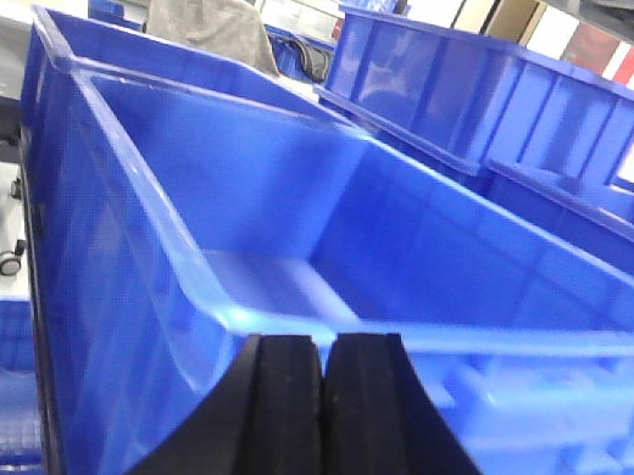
Could you tell me how far apart the long open crate at [302, 241] and the spot at pixel [201, 386] really are? A rough figure will do. Tell me briefly.

Estimated: 521 mm.

i need the depth for the spot at pixel [496, 408]
A rough figure will do. Tell me briefly.

Somewhere near 231 mm.

I'm wondering how far the spot at pixel [510, 228] is from the spot at pixel [383, 68]. A rough figure will do. Tell me briefly.

It comes to 538 mm.

Distance from the spot at pixel [528, 426] to the spot at pixel [283, 137]? A rough figure will do. Tell me briefly.

Approximately 448 mm.

Need depth of the long open crate at [302, 241] from the camera. A rough figure will do. Tell me briefly.

I'd say 706 mm.

How much farther into the scene does the spot at pixel [383, 68] lie than the spot at pixel [528, 426]? A rough figure will do. Tell me briefly.

by 698 mm

